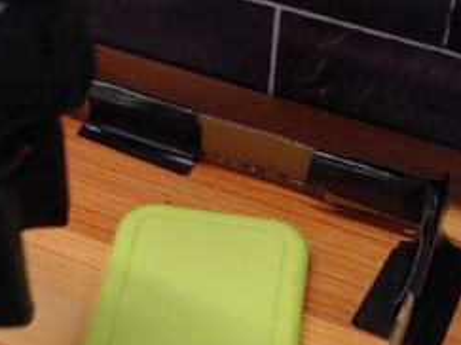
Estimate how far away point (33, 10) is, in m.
0.304
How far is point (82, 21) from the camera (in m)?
0.325
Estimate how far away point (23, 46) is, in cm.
31.0
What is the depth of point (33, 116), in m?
0.316
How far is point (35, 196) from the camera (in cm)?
38.6
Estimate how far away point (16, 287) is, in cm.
32.6
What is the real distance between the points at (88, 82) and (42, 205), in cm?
7.2
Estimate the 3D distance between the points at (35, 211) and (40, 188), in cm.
1.0
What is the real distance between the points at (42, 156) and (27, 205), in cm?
2.1
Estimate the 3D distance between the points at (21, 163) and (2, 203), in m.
0.072
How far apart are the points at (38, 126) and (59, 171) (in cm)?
1.9
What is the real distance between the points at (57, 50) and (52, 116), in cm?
6.4
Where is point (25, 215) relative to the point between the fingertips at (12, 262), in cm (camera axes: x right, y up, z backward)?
0.2, 1.5, -2.2
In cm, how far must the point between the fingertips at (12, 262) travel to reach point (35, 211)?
2.7
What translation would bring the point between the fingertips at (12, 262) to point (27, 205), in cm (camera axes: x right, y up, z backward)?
0.3, 1.8, -2.0
